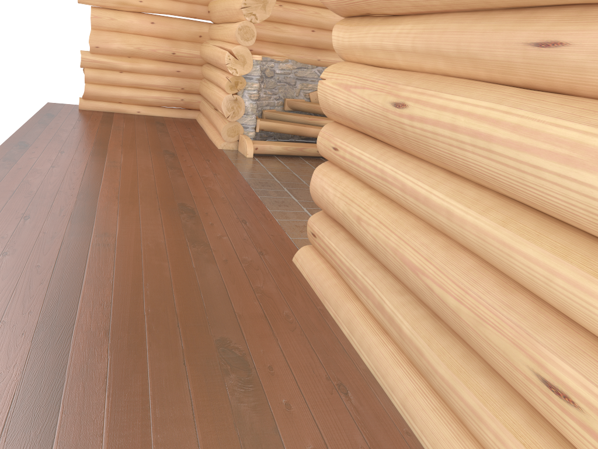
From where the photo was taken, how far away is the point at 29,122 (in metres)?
8.53

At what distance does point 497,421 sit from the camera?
6.80ft

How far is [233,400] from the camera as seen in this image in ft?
8.40

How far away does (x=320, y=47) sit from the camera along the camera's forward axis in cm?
956

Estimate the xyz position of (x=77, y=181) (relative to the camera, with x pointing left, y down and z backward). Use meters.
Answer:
(2.45, -0.47, -5.72)

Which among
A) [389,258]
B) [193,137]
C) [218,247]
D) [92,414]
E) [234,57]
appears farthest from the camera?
[193,137]

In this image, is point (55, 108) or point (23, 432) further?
point (55, 108)

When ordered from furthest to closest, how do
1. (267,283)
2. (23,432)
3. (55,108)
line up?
(55,108) → (267,283) → (23,432)

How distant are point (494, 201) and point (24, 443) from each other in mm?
2211

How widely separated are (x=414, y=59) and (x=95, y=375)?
2.41 meters

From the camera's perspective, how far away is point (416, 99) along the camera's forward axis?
2.67 meters

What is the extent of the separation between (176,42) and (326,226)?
26.1 feet

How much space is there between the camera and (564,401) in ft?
5.62

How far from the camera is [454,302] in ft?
7.49

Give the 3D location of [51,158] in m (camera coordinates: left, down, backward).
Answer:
(3.12, -0.84, -6.54)

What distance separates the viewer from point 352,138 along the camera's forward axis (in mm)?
3562

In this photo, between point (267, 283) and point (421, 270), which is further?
point (267, 283)

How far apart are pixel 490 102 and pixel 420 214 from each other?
2.36 ft

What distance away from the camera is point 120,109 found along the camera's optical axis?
34.7 ft

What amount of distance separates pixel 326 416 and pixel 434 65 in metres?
1.89

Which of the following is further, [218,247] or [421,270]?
[218,247]

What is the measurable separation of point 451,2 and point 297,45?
7326mm

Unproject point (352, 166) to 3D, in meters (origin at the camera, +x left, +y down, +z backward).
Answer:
(-0.36, -0.38, -3.45)
